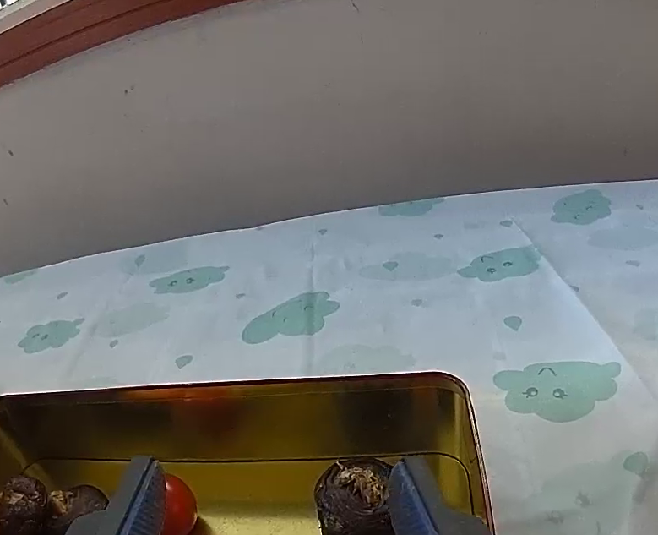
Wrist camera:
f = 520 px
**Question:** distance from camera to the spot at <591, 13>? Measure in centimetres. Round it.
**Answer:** ~47 centimetres

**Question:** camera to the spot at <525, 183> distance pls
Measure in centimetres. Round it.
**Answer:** ~56 centimetres

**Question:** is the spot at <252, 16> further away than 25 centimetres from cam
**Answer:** Yes

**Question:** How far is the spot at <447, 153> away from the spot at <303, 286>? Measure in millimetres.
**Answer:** ~275 millimetres

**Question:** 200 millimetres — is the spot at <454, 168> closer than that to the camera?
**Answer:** No

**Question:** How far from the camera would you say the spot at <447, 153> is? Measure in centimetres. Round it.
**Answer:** ~56 centimetres

